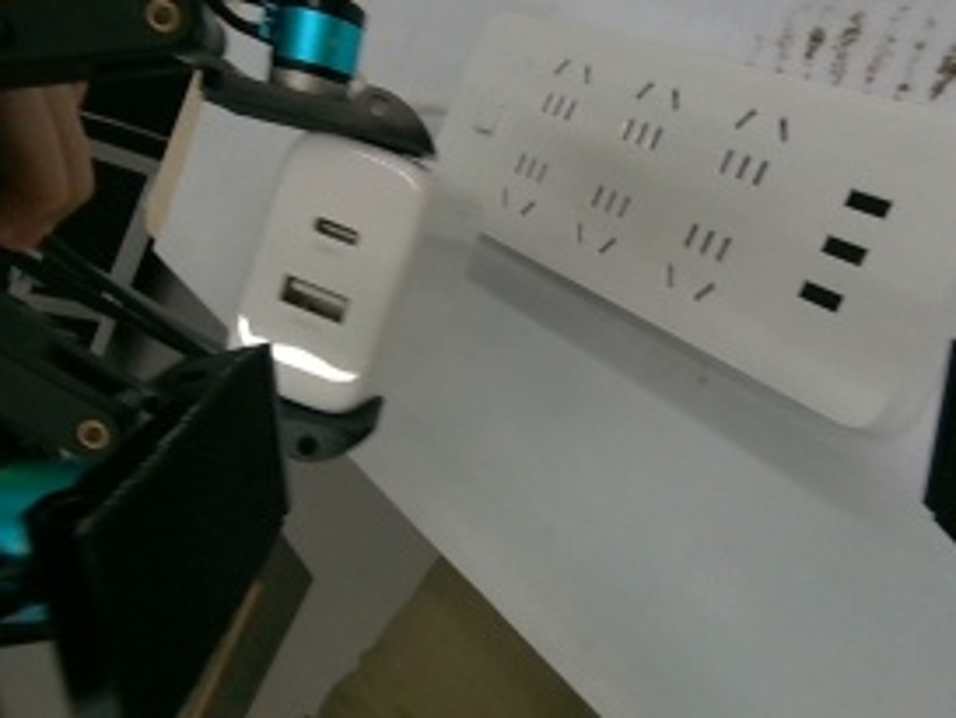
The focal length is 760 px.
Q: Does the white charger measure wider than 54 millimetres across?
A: No.
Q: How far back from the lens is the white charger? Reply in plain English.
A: Looks like 131 millimetres.
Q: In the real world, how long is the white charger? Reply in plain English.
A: Probably 45 millimetres.
